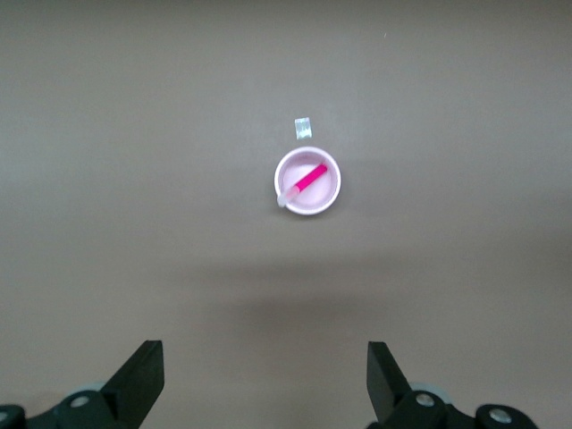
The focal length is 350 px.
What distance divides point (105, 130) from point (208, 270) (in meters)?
0.285

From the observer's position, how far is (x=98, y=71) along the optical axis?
54.9 centimetres

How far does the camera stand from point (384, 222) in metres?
0.566

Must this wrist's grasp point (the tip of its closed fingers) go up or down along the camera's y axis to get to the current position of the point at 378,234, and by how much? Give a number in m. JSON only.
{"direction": "up", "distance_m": 0.036}

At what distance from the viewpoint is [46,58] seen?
21.66 inches

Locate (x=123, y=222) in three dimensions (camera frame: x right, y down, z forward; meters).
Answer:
(-0.278, 0.006, 0.580)

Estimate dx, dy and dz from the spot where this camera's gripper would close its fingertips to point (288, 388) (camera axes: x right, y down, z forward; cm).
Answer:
(0.9, 23.8, 44.5)

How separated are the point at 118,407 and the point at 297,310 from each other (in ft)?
1.610

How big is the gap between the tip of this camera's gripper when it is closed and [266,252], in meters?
0.416

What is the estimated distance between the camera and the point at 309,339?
59.6 centimetres

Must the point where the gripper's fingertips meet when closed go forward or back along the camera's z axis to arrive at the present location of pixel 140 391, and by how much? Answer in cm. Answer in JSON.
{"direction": "back", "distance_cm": 3.6}

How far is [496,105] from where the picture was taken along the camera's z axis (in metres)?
0.535

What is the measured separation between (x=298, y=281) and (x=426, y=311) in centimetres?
22.3

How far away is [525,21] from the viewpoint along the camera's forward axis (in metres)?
0.519

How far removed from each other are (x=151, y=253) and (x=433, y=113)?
512mm

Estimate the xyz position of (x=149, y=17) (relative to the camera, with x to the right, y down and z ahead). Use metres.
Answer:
(-0.218, -0.315, 0.537)

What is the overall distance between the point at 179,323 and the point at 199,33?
47.8 centimetres

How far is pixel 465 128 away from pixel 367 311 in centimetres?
33.5

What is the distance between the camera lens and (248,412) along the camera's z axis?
0.618 metres

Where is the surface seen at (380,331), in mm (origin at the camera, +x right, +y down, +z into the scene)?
(156, 192, 589)

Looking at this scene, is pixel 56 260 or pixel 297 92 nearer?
pixel 297 92

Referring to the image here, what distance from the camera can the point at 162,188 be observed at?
570 mm

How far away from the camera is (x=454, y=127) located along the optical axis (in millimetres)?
542

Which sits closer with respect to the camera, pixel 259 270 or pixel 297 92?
pixel 297 92

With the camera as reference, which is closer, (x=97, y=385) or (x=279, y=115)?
(x=279, y=115)
